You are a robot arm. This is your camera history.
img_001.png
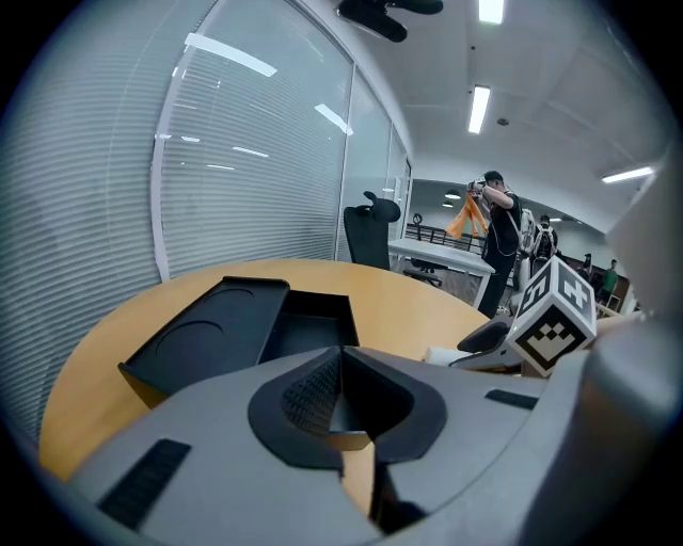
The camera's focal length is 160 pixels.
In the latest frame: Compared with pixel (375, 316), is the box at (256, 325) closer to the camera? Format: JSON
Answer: {"estimate": true}
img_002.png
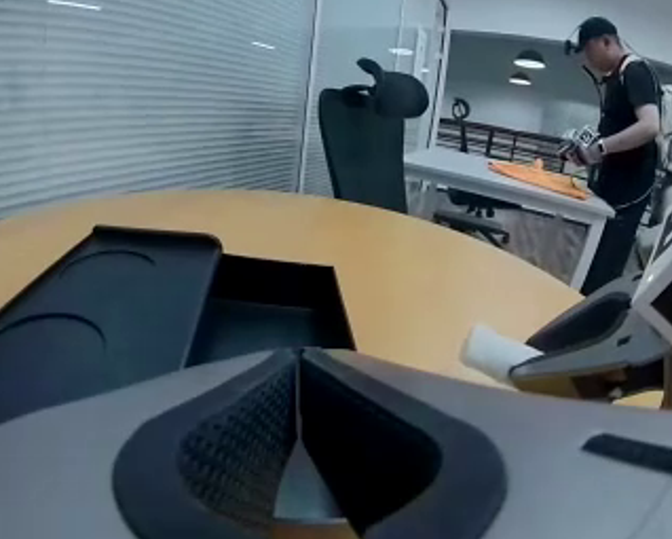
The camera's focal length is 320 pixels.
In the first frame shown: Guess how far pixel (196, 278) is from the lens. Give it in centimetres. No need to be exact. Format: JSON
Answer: {"estimate_cm": 42}
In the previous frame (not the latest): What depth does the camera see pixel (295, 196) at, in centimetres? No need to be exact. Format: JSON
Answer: {"estimate_cm": 81}
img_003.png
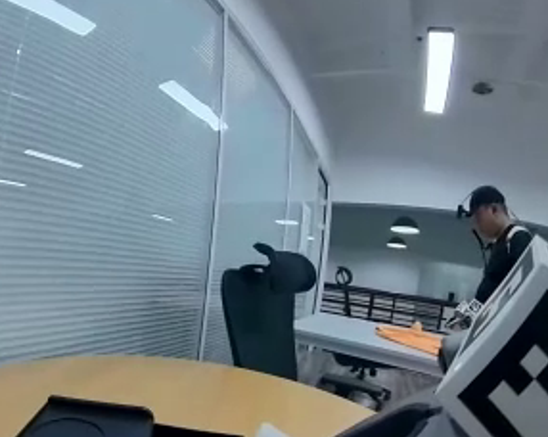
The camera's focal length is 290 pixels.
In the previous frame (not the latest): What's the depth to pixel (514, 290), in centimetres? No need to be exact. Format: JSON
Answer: {"estimate_cm": 45}
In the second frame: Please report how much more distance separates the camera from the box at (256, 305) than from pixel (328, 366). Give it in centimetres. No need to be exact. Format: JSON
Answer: {"estimate_cm": 23}
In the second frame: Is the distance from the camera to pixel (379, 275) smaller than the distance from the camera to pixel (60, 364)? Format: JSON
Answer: {"estimate": false}
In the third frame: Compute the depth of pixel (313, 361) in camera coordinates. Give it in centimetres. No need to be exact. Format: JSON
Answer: {"estimate_cm": 335}
